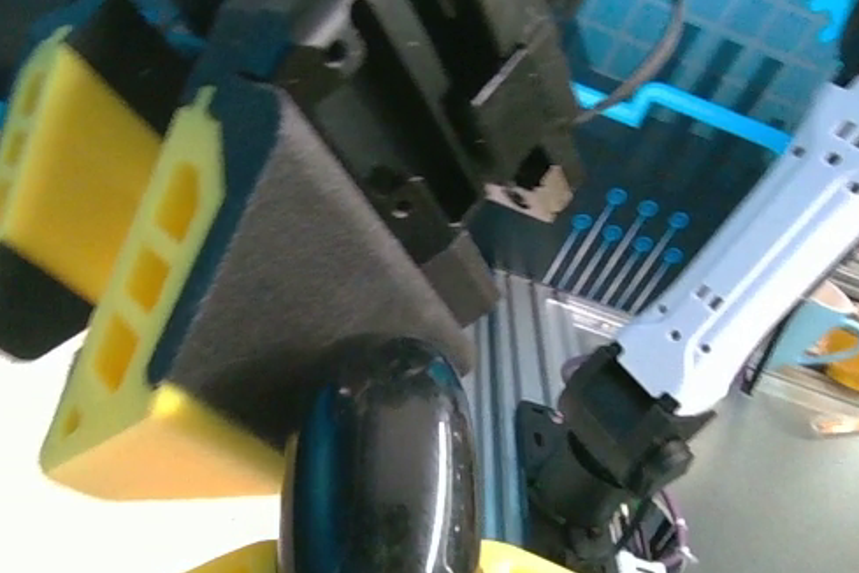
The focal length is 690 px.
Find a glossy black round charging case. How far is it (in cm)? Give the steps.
Position in the image: (378, 475)
Edge pixels: (278, 547), (480, 547)
Span in the image = 480 - 278 = 202 px
True span ≈ 1.9 cm
Distance = focal length * true span / span in the image = 690 * 1.9 / 202 = 6.5 cm
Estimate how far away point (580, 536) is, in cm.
49.2
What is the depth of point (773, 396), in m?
0.761
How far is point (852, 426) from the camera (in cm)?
75.6
